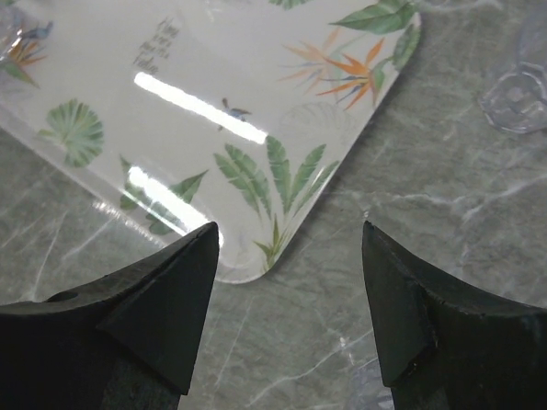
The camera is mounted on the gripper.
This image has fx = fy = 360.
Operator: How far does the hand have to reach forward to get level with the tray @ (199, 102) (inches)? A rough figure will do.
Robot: 8 inches
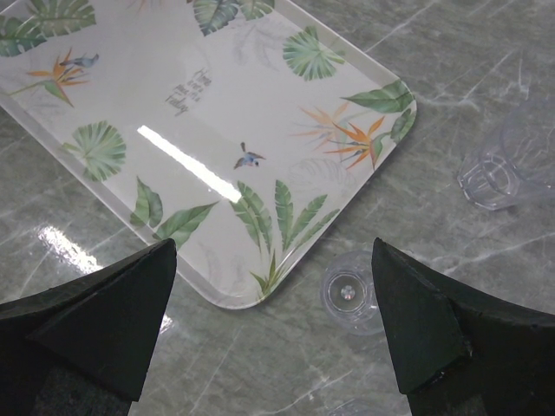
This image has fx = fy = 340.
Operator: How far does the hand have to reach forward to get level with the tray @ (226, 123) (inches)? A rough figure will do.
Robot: 9 inches
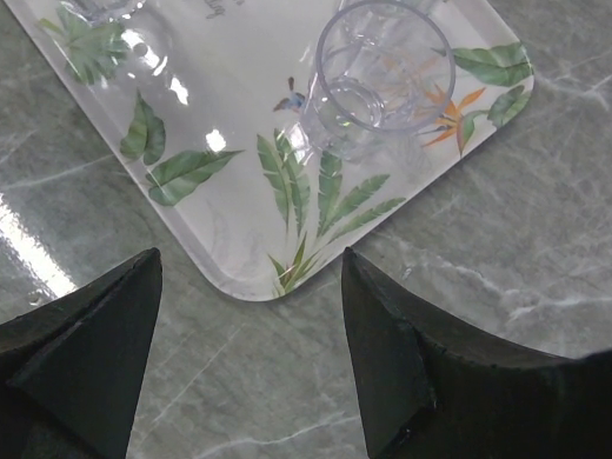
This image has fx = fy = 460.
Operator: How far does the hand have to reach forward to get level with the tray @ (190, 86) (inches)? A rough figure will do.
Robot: 8 inches
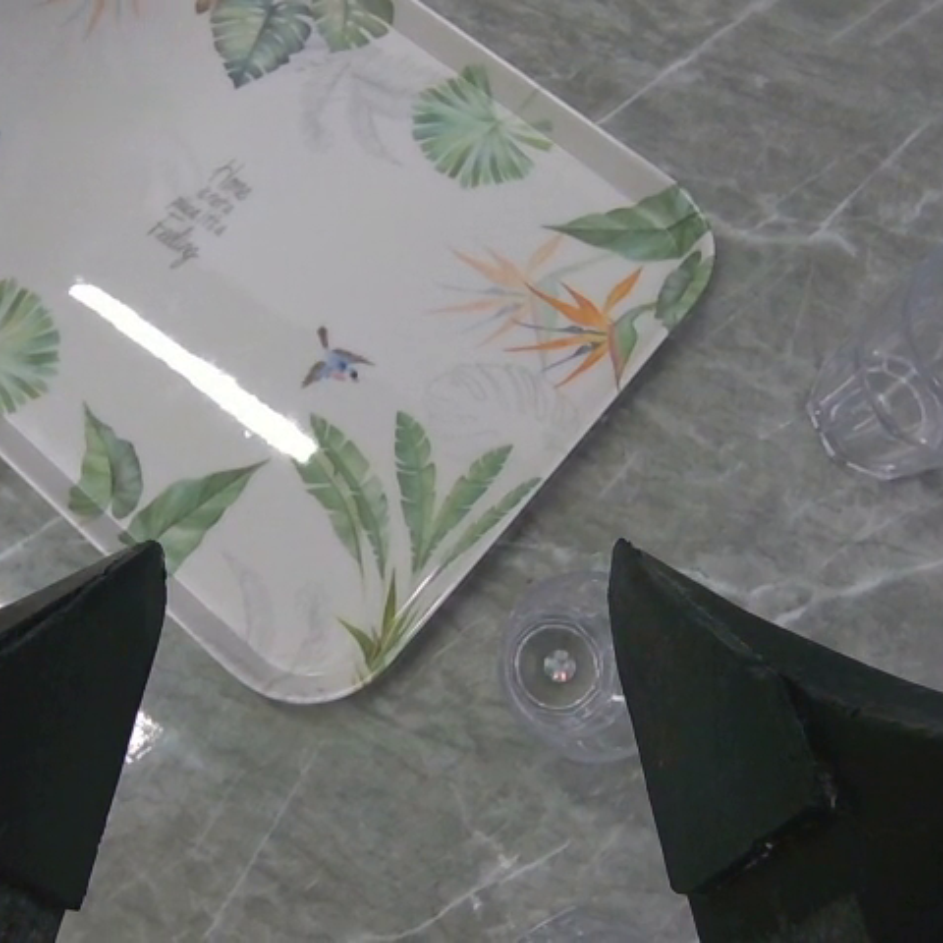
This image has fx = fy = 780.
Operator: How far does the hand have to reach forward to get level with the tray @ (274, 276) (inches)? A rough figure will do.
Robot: 9 inches
